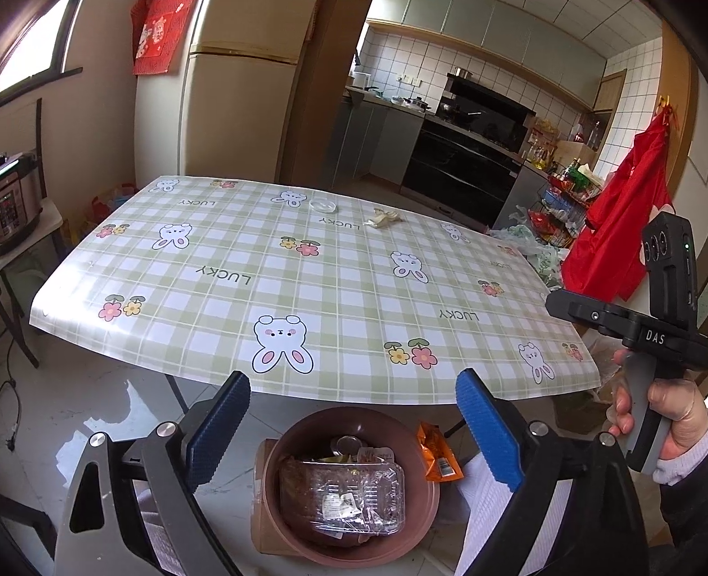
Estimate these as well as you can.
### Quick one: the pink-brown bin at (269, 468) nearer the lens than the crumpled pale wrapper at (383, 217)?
yep

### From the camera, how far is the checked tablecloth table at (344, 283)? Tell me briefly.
0.467 metres from the camera.

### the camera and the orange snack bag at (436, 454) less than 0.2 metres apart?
nope

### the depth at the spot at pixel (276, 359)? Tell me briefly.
0.322 metres from the camera.

